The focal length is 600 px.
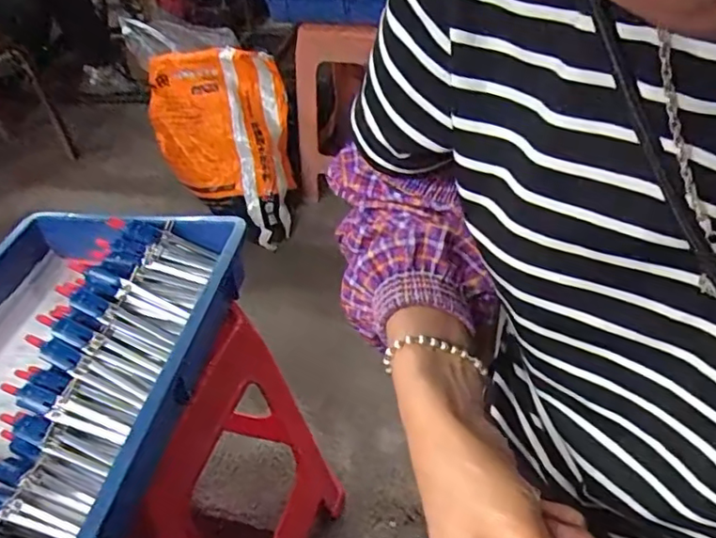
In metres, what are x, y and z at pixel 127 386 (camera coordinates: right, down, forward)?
(-0.230, 0.116, 0.594)

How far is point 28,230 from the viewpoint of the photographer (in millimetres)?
714

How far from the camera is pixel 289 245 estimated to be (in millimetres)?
1471

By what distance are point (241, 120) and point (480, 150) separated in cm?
122.2

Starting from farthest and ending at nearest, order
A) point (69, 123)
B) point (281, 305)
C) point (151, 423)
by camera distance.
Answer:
point (69, 123), point (281, 305), point (151, 423)

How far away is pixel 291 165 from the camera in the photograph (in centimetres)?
149.6

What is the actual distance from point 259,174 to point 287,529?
0.867 meters

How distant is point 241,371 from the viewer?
67.8 cm

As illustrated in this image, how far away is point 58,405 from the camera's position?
537mm

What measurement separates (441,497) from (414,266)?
143 millimetres

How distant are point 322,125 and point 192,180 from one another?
1.287 ft

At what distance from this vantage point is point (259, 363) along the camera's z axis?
0.722m

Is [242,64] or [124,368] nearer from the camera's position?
[124,368]

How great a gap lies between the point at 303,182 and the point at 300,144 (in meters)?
0.098

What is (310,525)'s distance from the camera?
2.868 feet

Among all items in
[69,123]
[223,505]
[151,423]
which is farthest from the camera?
[69,123]

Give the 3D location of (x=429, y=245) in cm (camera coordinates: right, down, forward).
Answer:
(4.3, -1.4, 35.9)

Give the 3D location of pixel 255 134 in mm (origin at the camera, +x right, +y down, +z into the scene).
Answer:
(-247, -324, 1432)

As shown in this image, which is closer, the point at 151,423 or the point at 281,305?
the point at 151,423

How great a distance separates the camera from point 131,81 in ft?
7.793

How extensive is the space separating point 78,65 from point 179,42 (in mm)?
733

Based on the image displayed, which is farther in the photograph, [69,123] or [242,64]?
[69,123]

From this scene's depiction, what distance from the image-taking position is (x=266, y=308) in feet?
4.502
